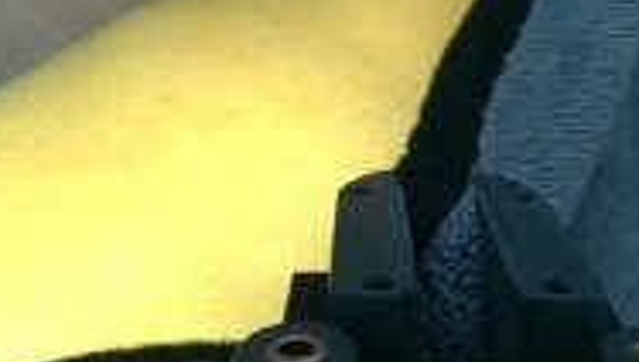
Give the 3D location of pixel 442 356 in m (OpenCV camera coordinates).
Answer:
(0.016, 0.023, 0.094)

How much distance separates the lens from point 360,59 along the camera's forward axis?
19.0 centimetres

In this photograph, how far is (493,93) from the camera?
0.144 meters

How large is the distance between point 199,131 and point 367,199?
0.075 m

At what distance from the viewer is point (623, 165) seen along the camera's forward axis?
0.647ft

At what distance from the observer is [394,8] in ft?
0.666

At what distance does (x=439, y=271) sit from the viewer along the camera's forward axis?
0.100 m

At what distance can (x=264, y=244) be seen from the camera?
0.146 metres

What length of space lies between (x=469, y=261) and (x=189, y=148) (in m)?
0.085

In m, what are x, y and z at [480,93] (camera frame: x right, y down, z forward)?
(0.032, -0.017, 0.144)

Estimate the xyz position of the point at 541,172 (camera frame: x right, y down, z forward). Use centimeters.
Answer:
(4.1, -0.2, 13.3)

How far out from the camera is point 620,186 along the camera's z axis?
0.192 meters

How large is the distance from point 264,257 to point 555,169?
0.057 meters

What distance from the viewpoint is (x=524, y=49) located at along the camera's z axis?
151mm

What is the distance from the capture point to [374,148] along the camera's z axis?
17.1 centimetres
